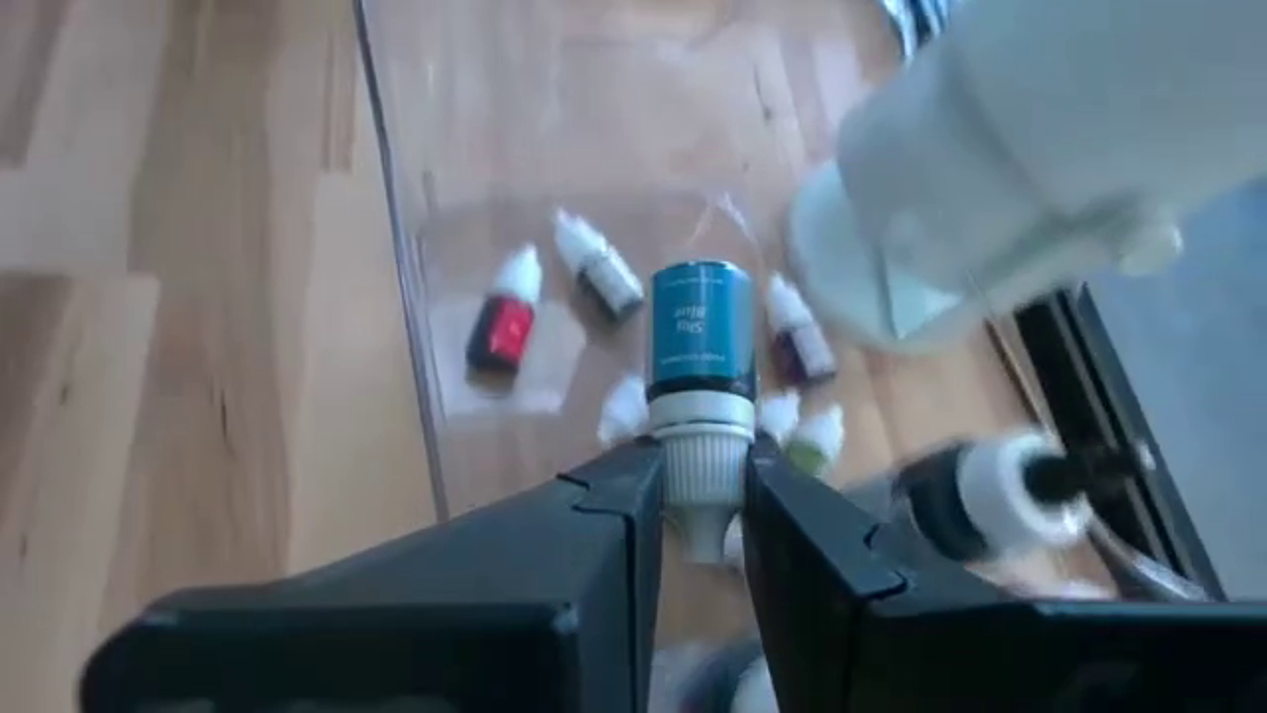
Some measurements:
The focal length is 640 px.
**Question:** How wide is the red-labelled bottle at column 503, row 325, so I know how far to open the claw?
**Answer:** About 1.9 cm, judging by the image.

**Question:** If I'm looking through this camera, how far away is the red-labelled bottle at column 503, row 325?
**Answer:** The camera is 23.1 cm from the red-labelled bottle at column 503, row 325.

